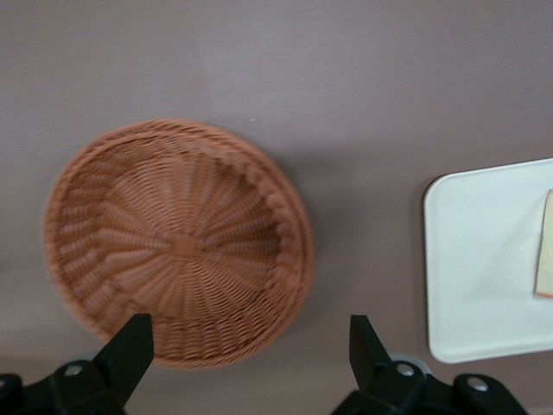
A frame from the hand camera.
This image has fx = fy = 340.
Query: Estimate the camera's range to the spot at x=246, y=309. I need it in cm.
Result: Roughly 42.4 centimetres.
Query: So how far away from us is the spot at x=398, y=176 in this picture in cm?
Result: The spot at x=398, y=176 sits about 39.6 centimetres away.
Query: Between the spot at x=352, y=263 and the spot at x=484, y=86, how far is it in cm?
Result: I'd say 25.2 centimetres.
Query: What is the distance between the camera and the spot at x=363, y=222 in cm?
Result: Roughly 41.2 centimetres from the viewpoint.
Query: If I'm looking through this camera, how far away is the spot at x=211, y=109 in cm?
Result: 37.4 centimetres or so.
Query: From where this photo was taken, how far away is the spot at x=123, y=236 in cm?
Result: Looks like 40.4 centimetres.
Query: What's the camera depth reading for the spot at x=352, y=263 in cm?
Result: Maybe 42.7 centimetres.
